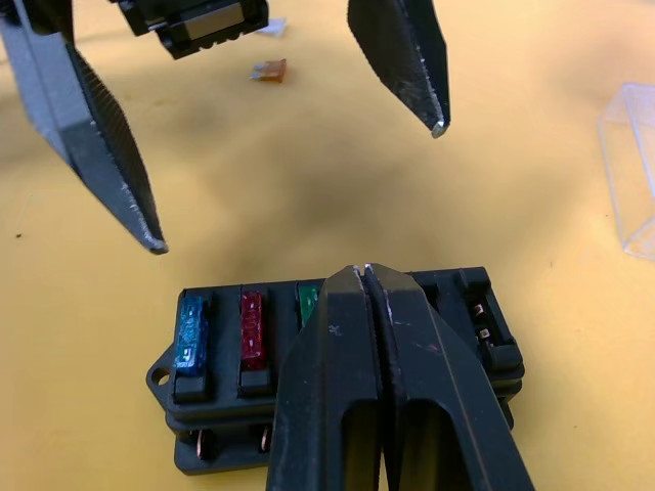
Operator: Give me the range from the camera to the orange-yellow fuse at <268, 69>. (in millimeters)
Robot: 216 millimeters
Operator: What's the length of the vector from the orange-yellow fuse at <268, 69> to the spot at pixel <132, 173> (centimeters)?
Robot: 15 centimeters
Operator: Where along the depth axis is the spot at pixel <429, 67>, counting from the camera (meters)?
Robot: 0.10 meters
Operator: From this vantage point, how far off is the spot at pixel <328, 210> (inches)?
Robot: 6 inches
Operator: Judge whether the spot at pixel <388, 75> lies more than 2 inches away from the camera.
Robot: yes
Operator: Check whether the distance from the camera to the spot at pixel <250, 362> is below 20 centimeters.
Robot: yes
